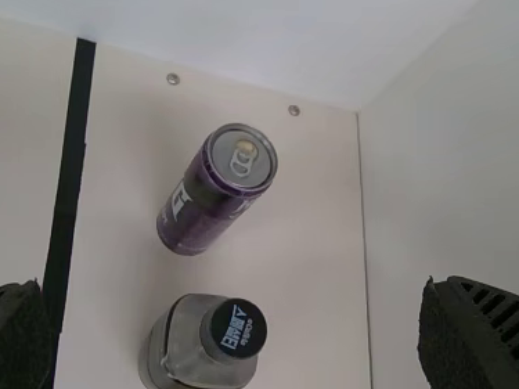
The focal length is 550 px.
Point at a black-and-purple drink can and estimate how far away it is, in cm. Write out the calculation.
Location: (234, 166)
Opposite edges: (186, 171), (244, 210)
Span in the image = √((244 - 186)² + (210 - 171)²) = 70 px
Physical span ≈ 5.2 cm
Distance = focal length · physical span / span in the image = 550 · 5.2 / 70 = 40.9 cm
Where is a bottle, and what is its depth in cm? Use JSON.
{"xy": [199, 350], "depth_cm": 35.0}
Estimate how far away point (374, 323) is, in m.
0.572
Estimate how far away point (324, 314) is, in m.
0.558
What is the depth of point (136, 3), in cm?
49.7
